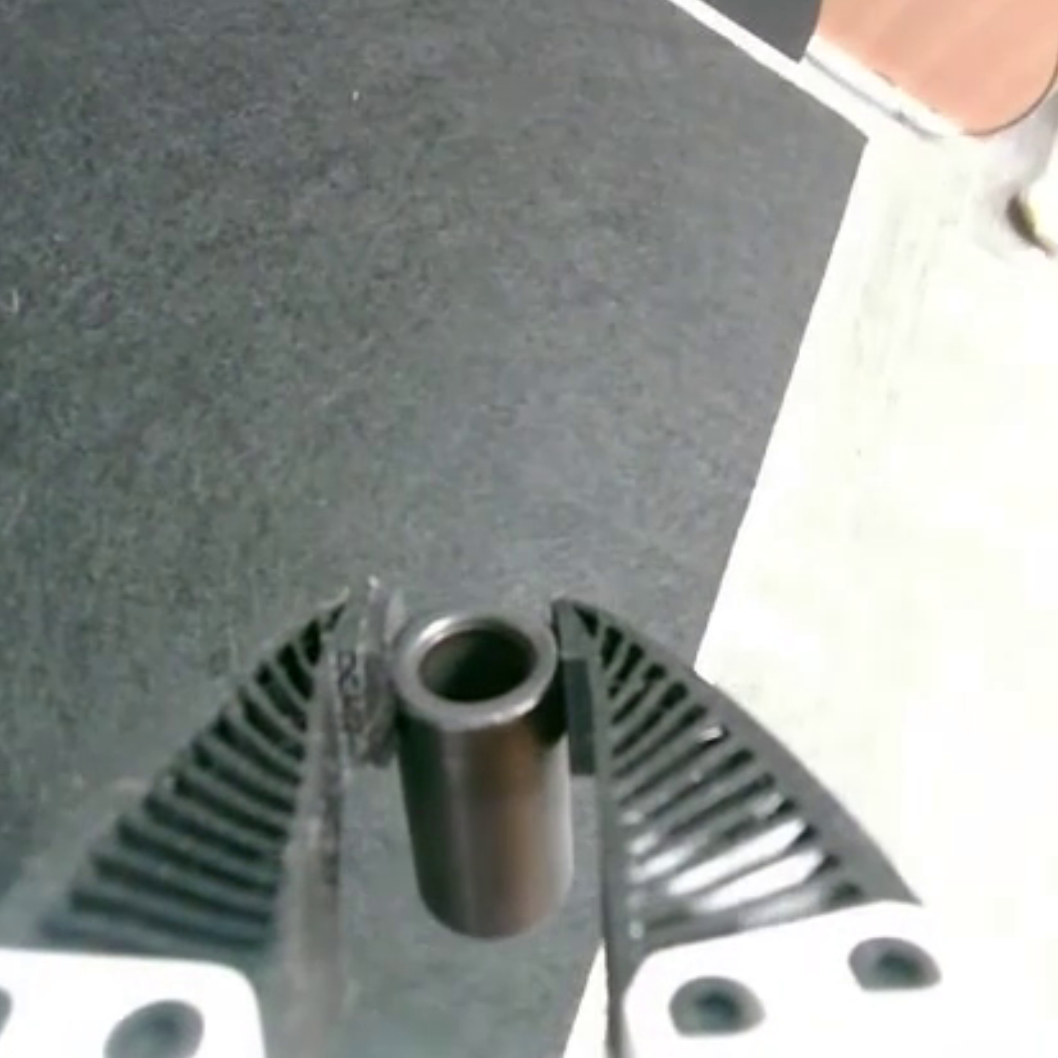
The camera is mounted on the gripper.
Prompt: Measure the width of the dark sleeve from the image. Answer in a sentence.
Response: Side to side, the width of the dark sleeve is about 0.018 m.

